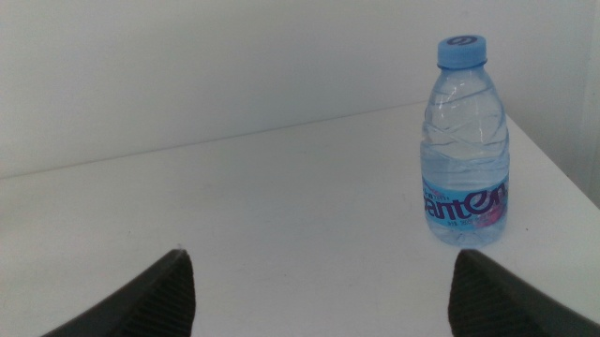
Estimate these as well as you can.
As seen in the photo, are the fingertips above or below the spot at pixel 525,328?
Above.

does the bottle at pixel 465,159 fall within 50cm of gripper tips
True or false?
True.

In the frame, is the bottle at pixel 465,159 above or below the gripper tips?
Above.

